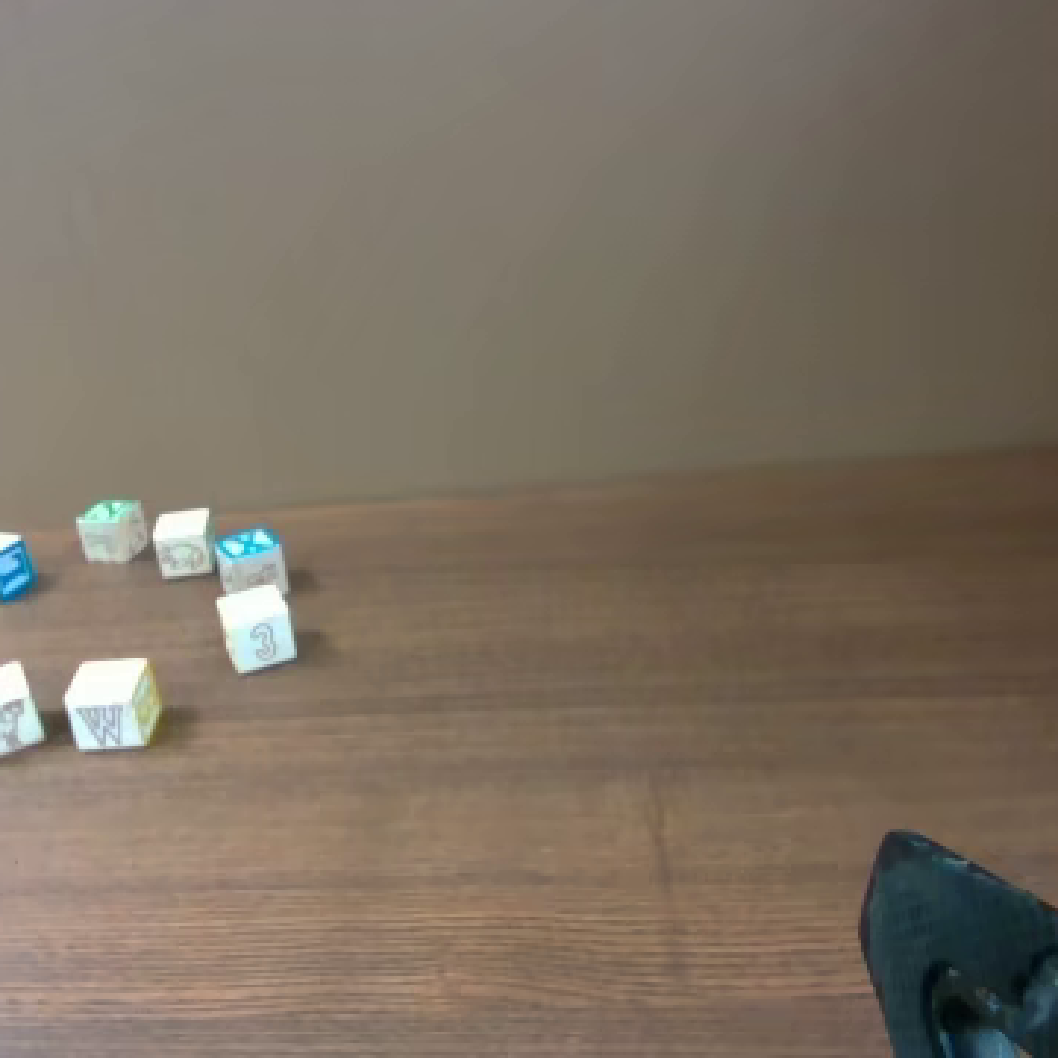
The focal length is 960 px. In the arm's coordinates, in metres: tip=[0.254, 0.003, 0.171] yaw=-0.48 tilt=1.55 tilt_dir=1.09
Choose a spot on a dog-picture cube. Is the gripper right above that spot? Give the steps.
Dog-picture cube: at (254, 612)
Spot straight below the gripper: below the picture
Gap right in the picture ≈ -0.091 m
Gap up in the picture ≈ 0.328 m
Picture right, in the arm's axes = (cos(yaw), sin(yaw)) = (cos(-0.48), sin(-0.48)) = (0.887, -0.462)
Picture up, in the arm's axes = (-sin(yaw), cos(yaw)) = (0.462, 0.887)
Move = gap right · picture right + gap up · picture up = -0.091 · (0.887, -0.462) + 0.328 · (0.462, 0.887) = (0.071, 0.333) m
Goal = tip + move = (0.254, 0.003) + (0.071, 0.333) = (0.325, 0.336) m
Length of the move = √(0.071² + 0.333²) = 0.340 m
Lined up (within 0.02 m)? 0.340 ≥ 0.02, so no
